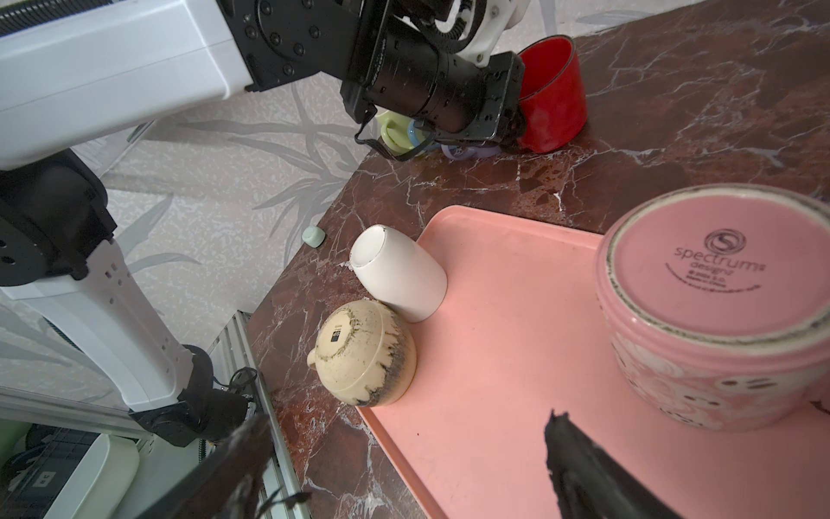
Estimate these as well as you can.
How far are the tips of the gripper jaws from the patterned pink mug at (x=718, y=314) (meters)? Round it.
about 0.13 meters

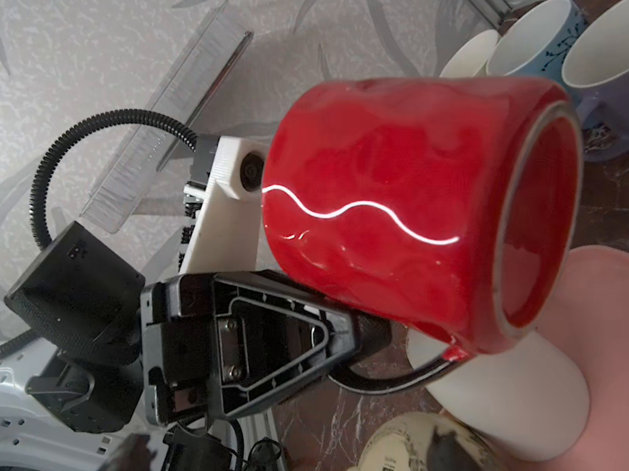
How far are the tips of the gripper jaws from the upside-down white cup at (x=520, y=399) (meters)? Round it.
about 0.22 meters

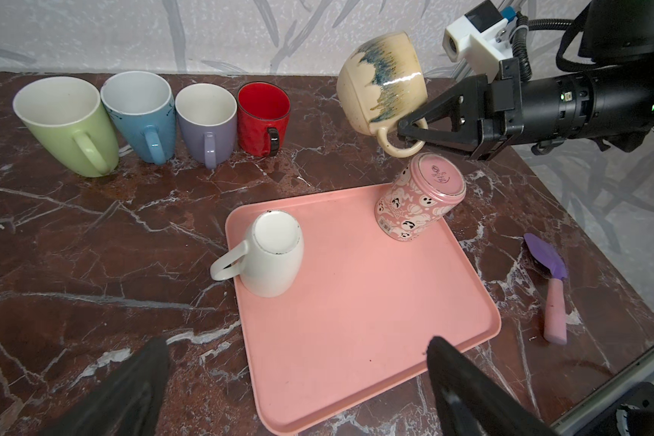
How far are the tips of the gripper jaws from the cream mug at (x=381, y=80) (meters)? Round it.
about 0.26 meters

